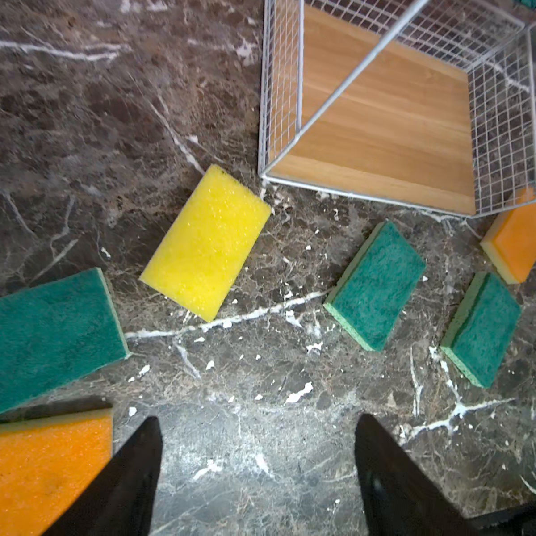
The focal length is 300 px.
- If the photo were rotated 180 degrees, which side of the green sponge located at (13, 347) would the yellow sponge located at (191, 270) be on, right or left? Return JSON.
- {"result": "left"}
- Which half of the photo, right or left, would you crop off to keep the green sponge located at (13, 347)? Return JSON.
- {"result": "right"}
